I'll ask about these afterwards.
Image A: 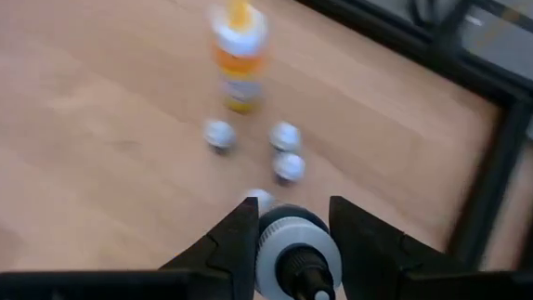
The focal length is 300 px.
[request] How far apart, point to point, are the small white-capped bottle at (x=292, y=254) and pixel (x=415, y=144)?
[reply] Around 21.8 centimeters
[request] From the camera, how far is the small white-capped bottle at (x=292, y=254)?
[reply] Around 8.4 centimeters
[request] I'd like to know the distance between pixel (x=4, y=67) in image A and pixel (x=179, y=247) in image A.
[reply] Around 22.9 centimeters
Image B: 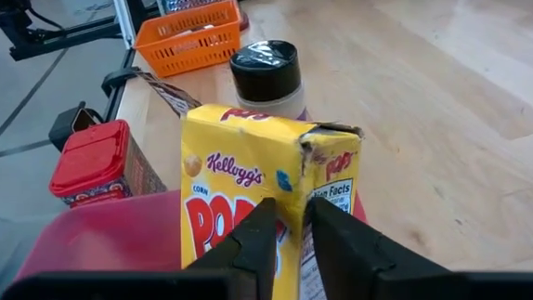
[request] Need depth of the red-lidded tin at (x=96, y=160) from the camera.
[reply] Around 19.6 centimeters
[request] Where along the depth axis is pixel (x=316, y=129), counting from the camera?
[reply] Around 10.2 centimeters
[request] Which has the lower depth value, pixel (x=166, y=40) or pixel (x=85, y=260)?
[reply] Pixel (x=85, y=260)
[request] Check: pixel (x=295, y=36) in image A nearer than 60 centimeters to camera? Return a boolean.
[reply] True
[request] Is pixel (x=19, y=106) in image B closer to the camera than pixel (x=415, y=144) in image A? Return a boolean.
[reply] False
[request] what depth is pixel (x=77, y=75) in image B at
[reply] Around 269.2 centimeters
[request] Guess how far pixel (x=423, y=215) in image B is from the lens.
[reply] Around 21.6 centimeters
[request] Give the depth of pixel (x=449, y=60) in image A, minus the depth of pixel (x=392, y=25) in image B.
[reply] -19.7 centimeters
